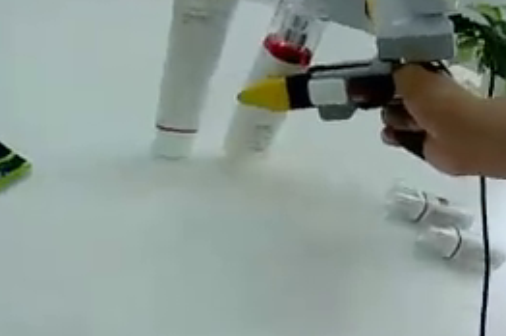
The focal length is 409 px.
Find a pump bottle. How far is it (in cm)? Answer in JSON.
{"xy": [267, 68], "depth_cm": 33.9}
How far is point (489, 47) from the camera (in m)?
0.838
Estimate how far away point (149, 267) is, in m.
0.288
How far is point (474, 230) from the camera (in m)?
0.437
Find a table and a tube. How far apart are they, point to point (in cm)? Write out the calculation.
Table: at (142, 269), depth ≈ 28.5 cm
Tube: at (197, 58), depth ≈ 34.3 cm
Offset in the image plane ≈ 17.3 cm
Depth offset = 34.3 - 28.5 = 5.8 cm
Distance = √(offset in the image plane² + depth offset²) = √(17.3² + 5.8²) = 18.2 cm
